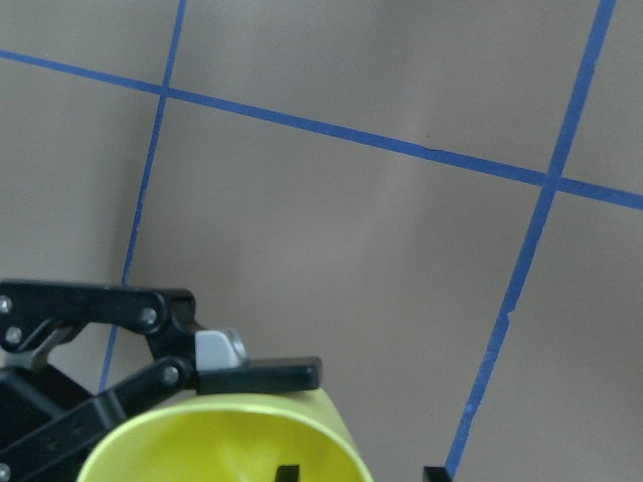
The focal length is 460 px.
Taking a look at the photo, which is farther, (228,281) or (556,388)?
(228,281)

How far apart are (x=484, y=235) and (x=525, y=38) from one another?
0.150m

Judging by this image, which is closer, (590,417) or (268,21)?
(590,417)

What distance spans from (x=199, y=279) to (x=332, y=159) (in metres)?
0.197

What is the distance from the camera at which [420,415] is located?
388 mm

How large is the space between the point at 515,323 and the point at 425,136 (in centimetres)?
16.4

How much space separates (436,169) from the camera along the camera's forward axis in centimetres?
37.8

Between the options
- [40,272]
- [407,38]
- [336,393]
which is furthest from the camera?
[40,272]

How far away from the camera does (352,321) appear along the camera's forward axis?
16.33 inches

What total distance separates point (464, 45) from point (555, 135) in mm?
100

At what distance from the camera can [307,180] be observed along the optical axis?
432 millimetres

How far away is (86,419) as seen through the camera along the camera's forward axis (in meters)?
0.184

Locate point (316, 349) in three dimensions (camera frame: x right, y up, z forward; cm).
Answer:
(-0.4, -10.3, 43.2)

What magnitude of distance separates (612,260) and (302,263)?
0.815ft

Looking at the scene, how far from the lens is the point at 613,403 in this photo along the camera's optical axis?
12.77 inches

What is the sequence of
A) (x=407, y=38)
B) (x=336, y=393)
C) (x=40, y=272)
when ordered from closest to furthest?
(x=407, y=38) < (x=336, y=393) < (x=40, y=272)

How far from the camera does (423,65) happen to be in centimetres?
38.1

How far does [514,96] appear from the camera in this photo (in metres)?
0.350

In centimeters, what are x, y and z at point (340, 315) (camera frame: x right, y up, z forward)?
(1.7, -6.9, 42.0)

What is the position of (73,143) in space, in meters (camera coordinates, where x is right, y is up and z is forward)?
(-0.314, 0.122, 0.587)

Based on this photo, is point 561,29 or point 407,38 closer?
point 561,29

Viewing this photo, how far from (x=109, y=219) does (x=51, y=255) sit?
12.2 cm

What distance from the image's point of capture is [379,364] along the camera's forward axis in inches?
15.91
